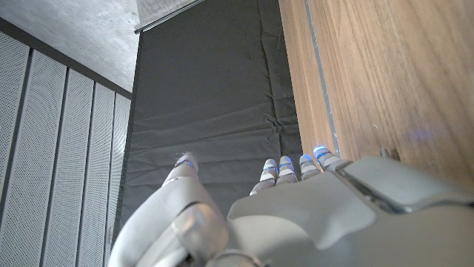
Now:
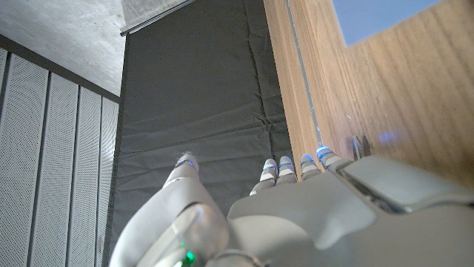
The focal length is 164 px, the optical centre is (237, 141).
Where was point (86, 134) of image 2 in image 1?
[99, 129]
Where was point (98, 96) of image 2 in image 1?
[112, 92]
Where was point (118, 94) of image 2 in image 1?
[130, 90]
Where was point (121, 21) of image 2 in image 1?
[135, 19]
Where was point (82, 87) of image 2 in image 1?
[97, 83]
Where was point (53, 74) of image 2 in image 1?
[71, 70]
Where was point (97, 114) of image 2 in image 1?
[110, 110]
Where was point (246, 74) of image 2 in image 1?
[257, 74]
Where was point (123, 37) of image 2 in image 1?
[137, 35]
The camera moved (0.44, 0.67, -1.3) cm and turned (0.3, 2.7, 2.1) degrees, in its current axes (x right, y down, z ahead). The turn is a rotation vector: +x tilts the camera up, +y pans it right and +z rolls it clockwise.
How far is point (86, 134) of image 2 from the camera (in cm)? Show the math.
Match in image 1: (99, 129)
Lens distortion: small
With the camera's turn undone = (99, 129) rotated by (-0.3, -2.7, -2.1) degrees = (85, 135)
Disparity in x = 85 - 86 = -1 px, too small to triangulate
Depth ≈ 142.3 cm
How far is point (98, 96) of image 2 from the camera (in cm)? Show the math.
Match in image 1: (112, 92)
Lens distortion: small
With the camera's turn undone = (112, 92) rotated by (-0.3, -2.7, -2.1) degrees = (98, 96)
Disparity in x = 98 - 98 = 0 px, too small to triangulate
Depth ≈ 156.6 cm
